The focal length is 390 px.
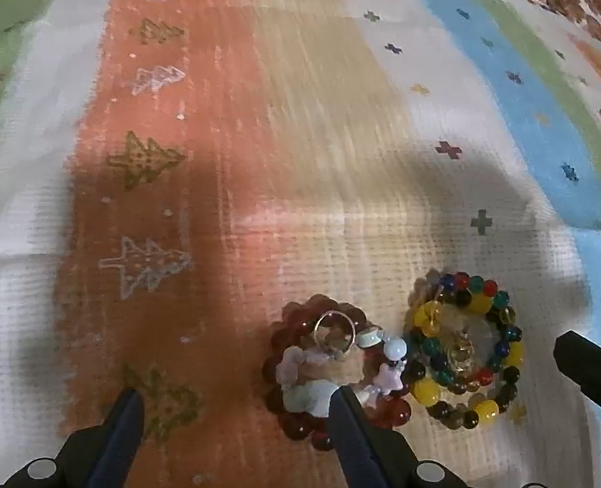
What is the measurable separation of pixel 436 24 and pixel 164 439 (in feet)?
1.387

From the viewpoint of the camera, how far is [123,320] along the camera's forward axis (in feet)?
0.521

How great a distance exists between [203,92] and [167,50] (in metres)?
0.056

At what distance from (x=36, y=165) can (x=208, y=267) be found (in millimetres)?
122

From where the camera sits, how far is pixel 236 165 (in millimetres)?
211

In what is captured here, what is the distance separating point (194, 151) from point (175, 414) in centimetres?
13.9

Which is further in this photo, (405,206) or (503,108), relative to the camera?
(503,108)

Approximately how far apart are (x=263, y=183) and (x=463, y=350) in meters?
0.139

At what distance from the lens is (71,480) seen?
60 mm

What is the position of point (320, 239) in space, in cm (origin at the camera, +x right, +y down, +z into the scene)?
(1.0, -0.3, 20.1)

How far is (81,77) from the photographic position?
0.224 m

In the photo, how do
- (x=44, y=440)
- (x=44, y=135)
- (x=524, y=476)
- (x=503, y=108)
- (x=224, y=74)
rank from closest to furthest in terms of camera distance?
(x=44, y=440), (x=524, y=476), (x=44, y=135), (x=224, y=74), (x=503, y=108)

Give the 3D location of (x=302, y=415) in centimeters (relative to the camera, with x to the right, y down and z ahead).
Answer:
(0.2, 7.3, 15.7)

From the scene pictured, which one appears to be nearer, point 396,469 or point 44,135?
point 396,469

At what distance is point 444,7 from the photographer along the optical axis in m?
0.375

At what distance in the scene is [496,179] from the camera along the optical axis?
0.248m

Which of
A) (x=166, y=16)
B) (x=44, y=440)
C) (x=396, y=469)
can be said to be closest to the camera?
(x=396, y=469)

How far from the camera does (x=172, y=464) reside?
13.5cm

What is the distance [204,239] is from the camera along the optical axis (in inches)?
7.38

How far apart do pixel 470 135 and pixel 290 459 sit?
245 mm

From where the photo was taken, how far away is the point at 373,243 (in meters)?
0.206

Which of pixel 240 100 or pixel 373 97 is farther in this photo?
pixel 373 97

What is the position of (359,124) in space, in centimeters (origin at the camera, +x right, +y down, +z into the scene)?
(4.0, -7.7, 24.5)
